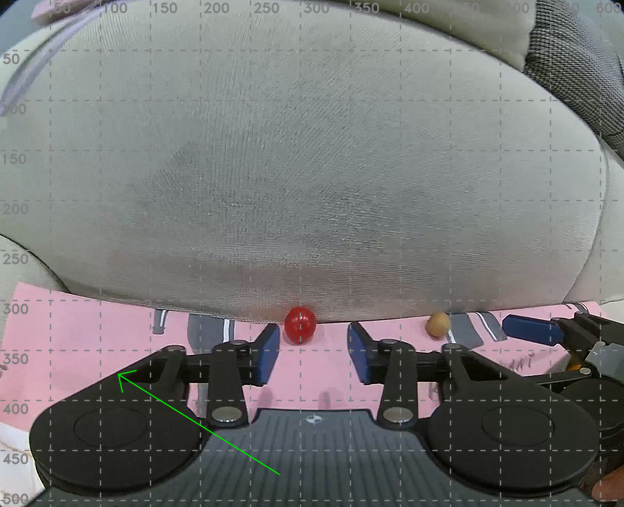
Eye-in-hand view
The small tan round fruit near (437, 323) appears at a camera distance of 261 millimetres.
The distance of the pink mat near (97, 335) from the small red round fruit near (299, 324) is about 172 millimetres.
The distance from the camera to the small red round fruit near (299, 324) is 235 millimetres.
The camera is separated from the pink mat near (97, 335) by 184 millimetres.
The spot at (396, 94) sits 181 millimetres from the camera.
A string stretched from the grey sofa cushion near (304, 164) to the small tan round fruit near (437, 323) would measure 193 millimetres.
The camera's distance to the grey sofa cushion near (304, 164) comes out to 193 millimetres.
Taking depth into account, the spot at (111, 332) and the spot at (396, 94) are 287 millimetres apart.
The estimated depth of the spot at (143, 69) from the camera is 148 millimetres.
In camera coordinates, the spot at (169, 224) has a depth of 198 millimetres.
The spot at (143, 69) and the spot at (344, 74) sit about 144 millimetres from each other.
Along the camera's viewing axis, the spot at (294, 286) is 238 millimetres out.
